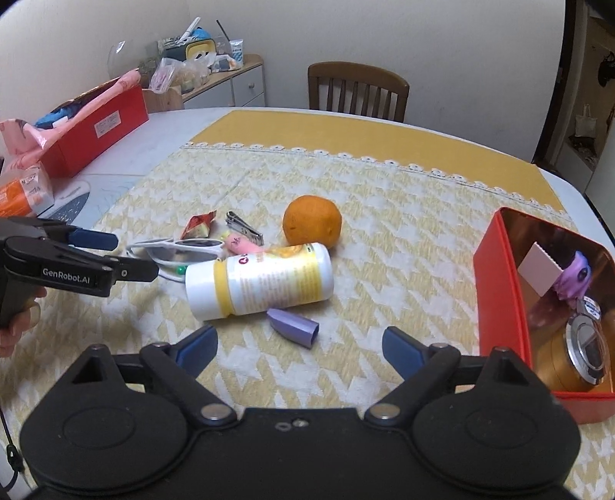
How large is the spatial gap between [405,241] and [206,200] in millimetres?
237

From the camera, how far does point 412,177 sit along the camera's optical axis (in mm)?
363

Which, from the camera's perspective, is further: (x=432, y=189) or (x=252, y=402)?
(x=432, y=189)

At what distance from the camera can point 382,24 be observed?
793 millimetres

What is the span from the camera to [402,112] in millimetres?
868

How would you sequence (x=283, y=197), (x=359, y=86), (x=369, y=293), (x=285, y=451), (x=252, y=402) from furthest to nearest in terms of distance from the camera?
(x=359, y=86), (x=283, y=197), (x=369, y=293), (x=252, y=402), (x=285, y=451)

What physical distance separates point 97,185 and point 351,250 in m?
0.454

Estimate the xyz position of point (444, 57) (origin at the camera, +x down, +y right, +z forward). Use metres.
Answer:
(-0.813, 0.568, 0.812)

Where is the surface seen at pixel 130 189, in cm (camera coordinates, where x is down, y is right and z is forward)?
(-11.0, -26.0, 36.9)

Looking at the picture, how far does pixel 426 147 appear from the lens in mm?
430

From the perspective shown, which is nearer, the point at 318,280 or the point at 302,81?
the point at 318,280

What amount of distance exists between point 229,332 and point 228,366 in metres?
0.029

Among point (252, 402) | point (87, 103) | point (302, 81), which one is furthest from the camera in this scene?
point (302, 81)

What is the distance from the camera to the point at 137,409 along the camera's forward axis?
50 mm

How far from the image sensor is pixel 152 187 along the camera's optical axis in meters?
0.368

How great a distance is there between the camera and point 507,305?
6.46 inches

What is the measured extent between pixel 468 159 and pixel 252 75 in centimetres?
94.2

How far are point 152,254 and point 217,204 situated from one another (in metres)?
0.103

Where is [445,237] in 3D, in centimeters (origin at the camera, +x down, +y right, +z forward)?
(-2.8, 15.7, 28.4)

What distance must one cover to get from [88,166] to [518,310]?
726 mm

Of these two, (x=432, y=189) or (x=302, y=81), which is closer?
(x=432, y=189)

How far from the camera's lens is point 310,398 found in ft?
0.592

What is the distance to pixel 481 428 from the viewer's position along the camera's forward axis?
44 mm
